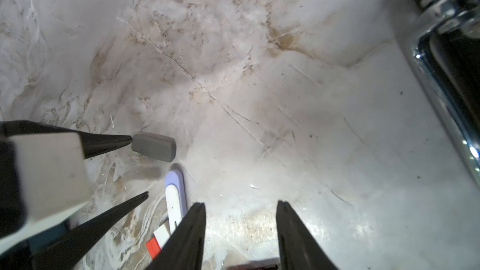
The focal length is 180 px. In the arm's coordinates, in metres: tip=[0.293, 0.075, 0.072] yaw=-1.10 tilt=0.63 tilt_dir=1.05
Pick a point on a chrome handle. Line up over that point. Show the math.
Chrome handle: at (444, 93)
Where the gripper would land: (269, 178)
Gap right in the image ≈ 0.107 m
Gap up in the image ≈ 0.060 m
Image right, in the arm's axes = (cos(yaw), sin(yaw)) = (cos(-1.10), sin(-1.10)) = (0.454, -0.891)
Image up, in the arm's axes = (-sin(yaw), cos(yaw)) = (0.891, 0.454)
Move = gap right * image right + gap up * image up = 0.107 * (0.454, -0.891) + 0.060 * (0.891, 0.454) = (0.102, -0.068) m
New position = tip + move = (0.293, 0.075) + (0.102, -0.068) = (0.395, 0.007) m
Length of the move = sqrt(0.102^2 + (-0.068)^2) = 0.123 m
Lined up before the move (within 0.02 m)? 0.123 >= 0.02, so no
